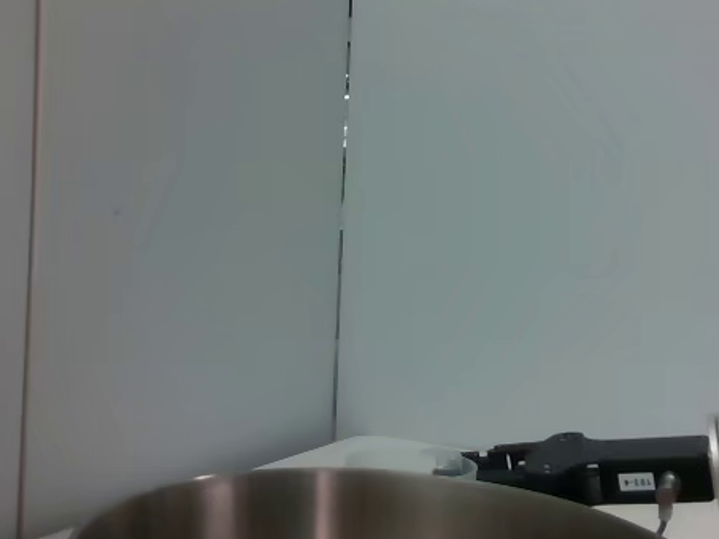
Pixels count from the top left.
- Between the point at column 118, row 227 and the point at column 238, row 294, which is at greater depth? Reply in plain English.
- In terms of distance to the camera, between the point at column 118, row 227 and the point at column 238, row 294 the larger belongs to the point at column 238, row 294.
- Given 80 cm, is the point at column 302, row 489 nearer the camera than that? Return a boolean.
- true
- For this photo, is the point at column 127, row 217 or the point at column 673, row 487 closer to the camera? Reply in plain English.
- Looking at the point at column 127, row 217 and the point at column 673, row 487, what sits nearer the lens is the point at column 673, row 487.
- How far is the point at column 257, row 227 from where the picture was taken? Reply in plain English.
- The point at column 257, row 227 has a depth from the camera of 81.0 cm.
